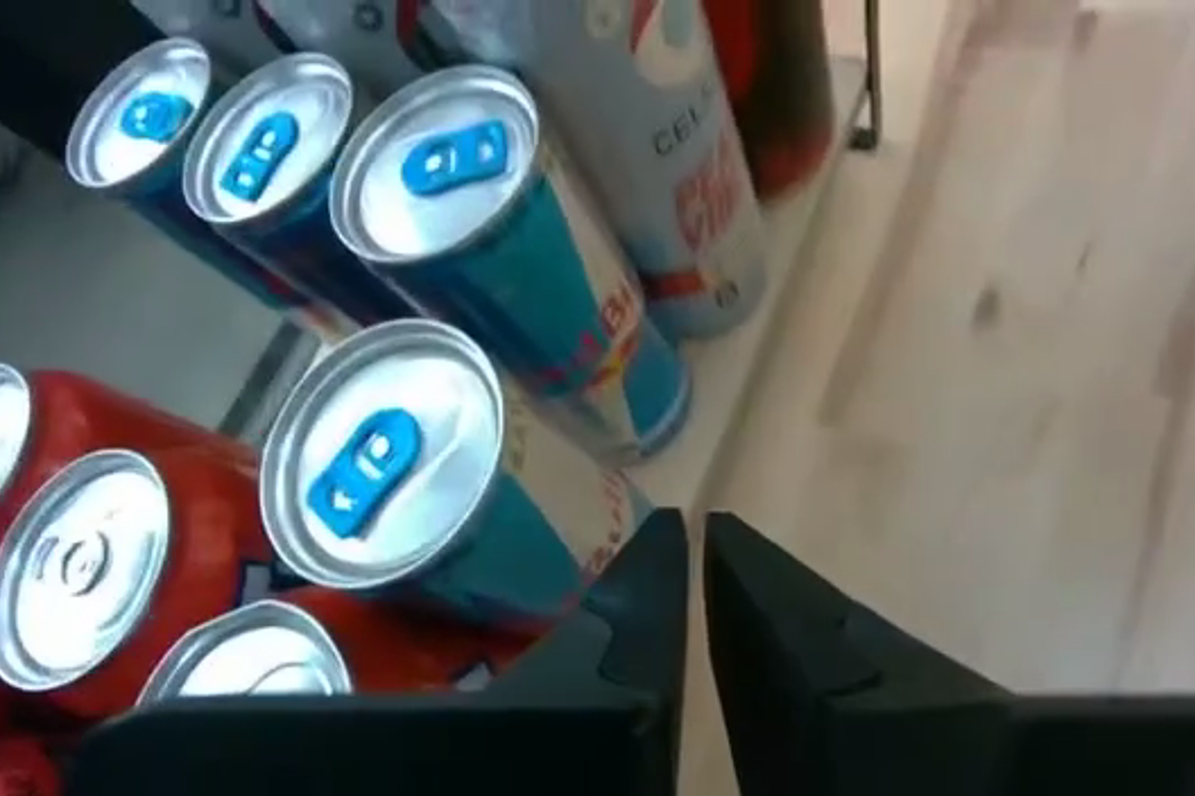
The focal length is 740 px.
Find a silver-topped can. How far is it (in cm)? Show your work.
Position in the image: (435, 505)
Endpoints: (349, 589), (521, 397)
Apparent size = sqrt((521 - 349)^2 + (589 - 397)^2) = 258 px
True size ≈ 4.4 cm
Depth = focal length * true size / apparent size = 740 * 4.4 / 258 = 12.6 cm
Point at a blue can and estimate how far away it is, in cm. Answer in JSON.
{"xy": [274, 127], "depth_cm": 18.2}
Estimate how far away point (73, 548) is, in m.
0.167
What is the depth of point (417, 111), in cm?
16.7
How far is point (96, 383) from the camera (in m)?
0.220
